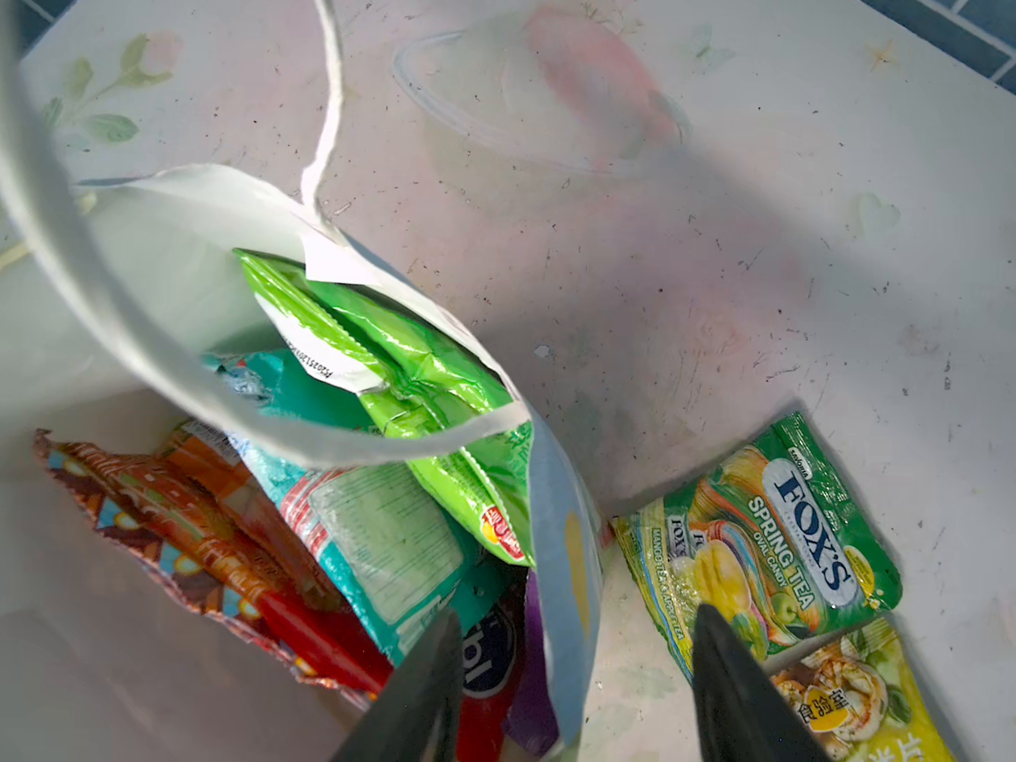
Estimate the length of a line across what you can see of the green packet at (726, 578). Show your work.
True size ≈ 16.1 cm
Edge pixels: (655, 621), (854, 503)
Apparent size = √((854 - 655)² + (621 - 503)²) = 231 px
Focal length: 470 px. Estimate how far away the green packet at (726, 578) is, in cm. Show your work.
Depth = focal length × true size / apparent size = 470 × 16.1 / 231 = 32.8 cm
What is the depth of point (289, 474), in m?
0.177
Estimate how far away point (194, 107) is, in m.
0.434
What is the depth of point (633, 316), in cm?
38.0
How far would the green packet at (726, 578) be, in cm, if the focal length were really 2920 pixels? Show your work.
Depth = focal length × true size / apparent size = 2920 × 16.1 / 231 = 203.5 cm
